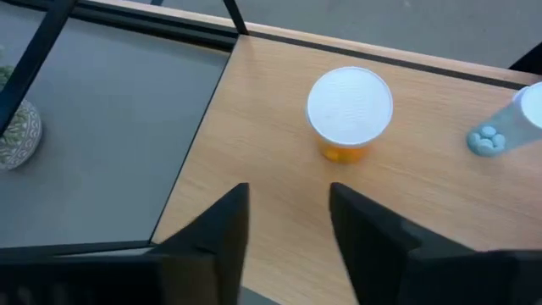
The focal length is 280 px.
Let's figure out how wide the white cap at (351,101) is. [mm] approx. 44 millimetres
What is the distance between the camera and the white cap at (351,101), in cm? approx. 14.7 centimetres
